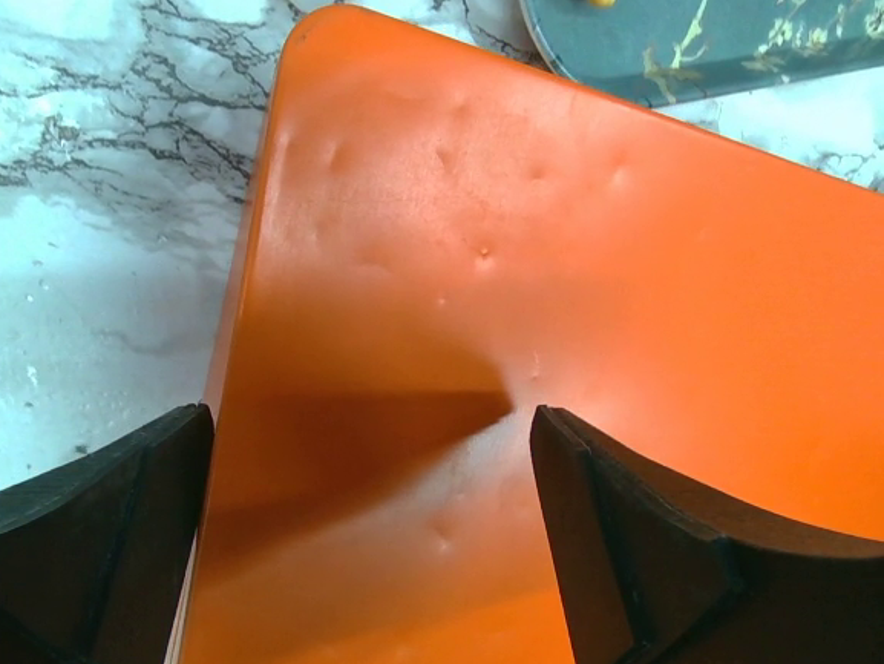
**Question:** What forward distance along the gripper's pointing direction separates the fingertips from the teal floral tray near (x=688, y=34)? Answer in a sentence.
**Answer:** Along the tool axis, the teal floral tray near (x=688, y=34) sits beyond the tool tip by 14.2 cm.

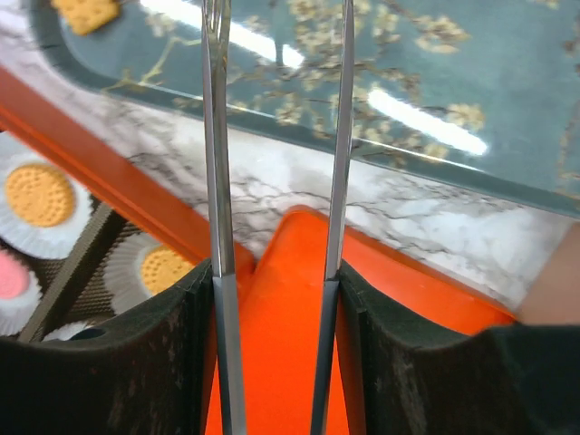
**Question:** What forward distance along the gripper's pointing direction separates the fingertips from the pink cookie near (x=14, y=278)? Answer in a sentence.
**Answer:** Along the tool axis, the pink cookie near (x=14, y=278) sits beyond the tool tip by 7.0 cm.

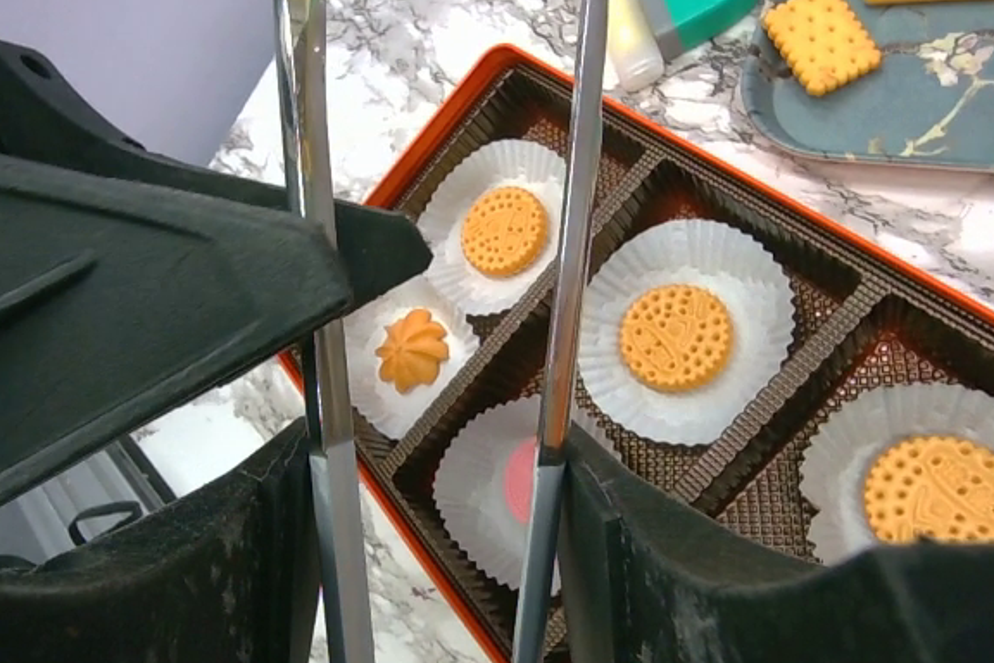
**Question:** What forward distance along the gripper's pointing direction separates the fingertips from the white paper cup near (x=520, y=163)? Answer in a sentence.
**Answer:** Along the tool axis, the white paper cup near (x=520, y=163) sits beyond the tool tip by 22.7 cm.

